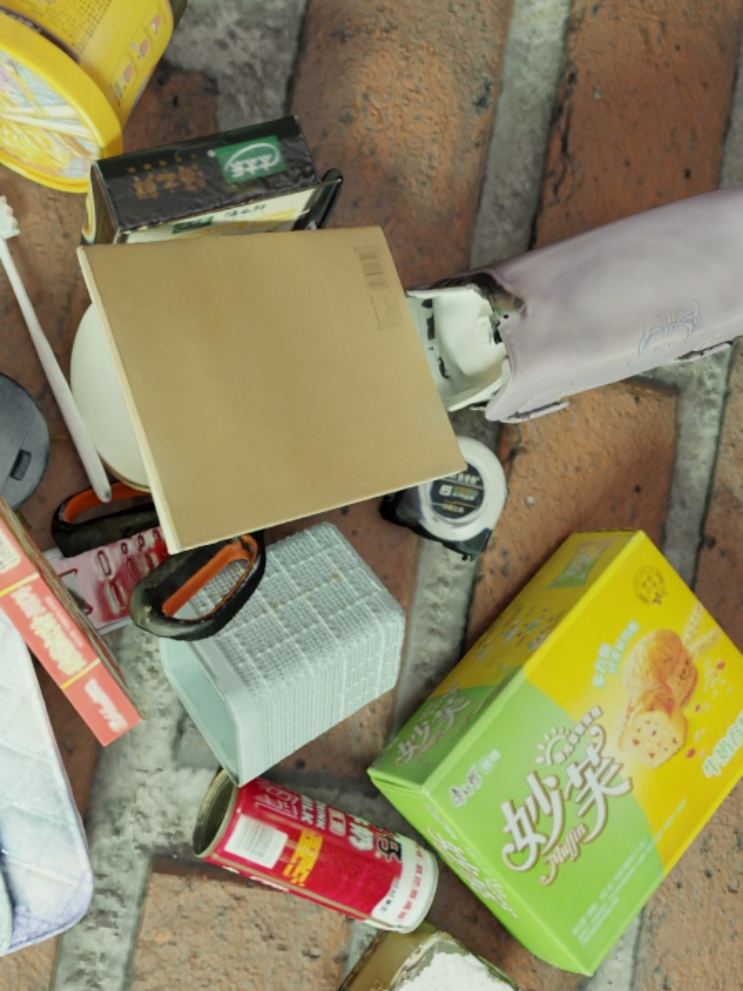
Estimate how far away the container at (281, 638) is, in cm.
68.5
